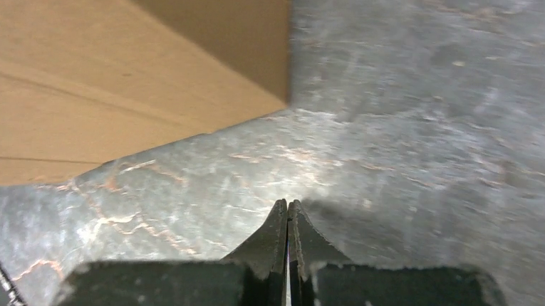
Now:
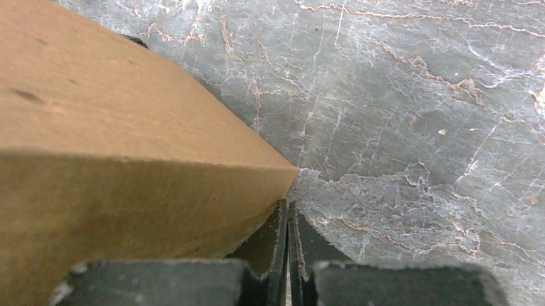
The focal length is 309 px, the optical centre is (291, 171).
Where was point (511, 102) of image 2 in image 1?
[534, 25]
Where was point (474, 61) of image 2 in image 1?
out of view
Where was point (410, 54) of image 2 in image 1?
out of view
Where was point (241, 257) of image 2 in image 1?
on the gripper
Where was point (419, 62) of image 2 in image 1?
out of view
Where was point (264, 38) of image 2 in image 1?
out of view
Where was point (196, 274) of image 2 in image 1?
on the gripper
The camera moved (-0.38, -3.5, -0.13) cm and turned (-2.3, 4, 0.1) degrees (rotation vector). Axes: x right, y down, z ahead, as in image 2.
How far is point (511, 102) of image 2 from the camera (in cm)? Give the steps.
Match in image 1: (534, 25)
Lens distortion: small
Without the rotation = (534, 25) rotated by (2.3, -4, -0.1) degrees = (505, 17)
Disparity in y = 17 - 102 = -85 px
Pixels from centre = 17 - 171 = -154 px
Depth = (focal length * move down - pixels from centre * move ahead) / disparity = (309 * (-3.5) - (-154) * (-0.13)) / (-85) = (-1081.5 - 20.02) / (-85) = -1101.52 / (-85) = 13.0 cm
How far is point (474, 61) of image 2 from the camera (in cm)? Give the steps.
Match in image 1: out of view, so can't triangulate
Depth ~ 13.4 cm
